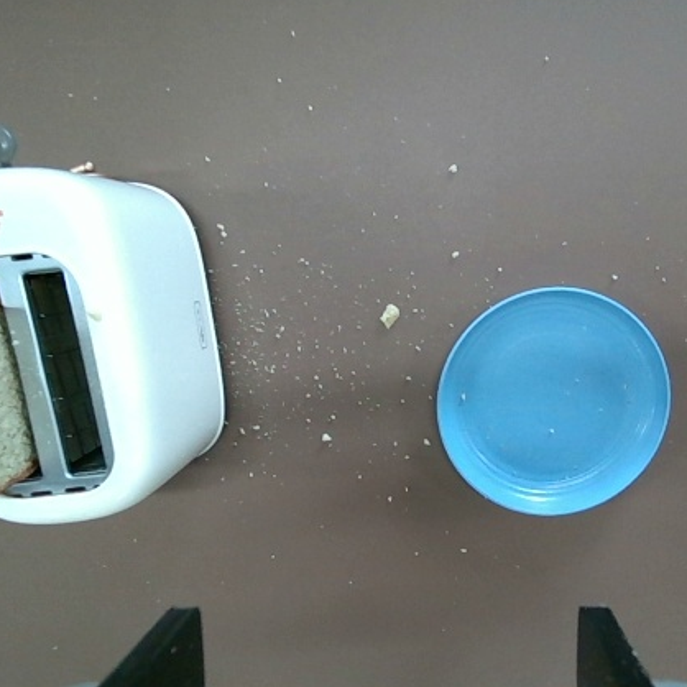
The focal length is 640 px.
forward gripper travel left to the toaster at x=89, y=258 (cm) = 21.8
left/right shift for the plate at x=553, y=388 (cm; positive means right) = 11.3
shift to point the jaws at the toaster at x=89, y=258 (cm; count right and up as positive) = [-19.2, 11.5]
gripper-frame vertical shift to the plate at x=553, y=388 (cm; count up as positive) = 2.1
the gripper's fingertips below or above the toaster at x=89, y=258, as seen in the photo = below
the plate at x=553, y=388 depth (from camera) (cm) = 55.1
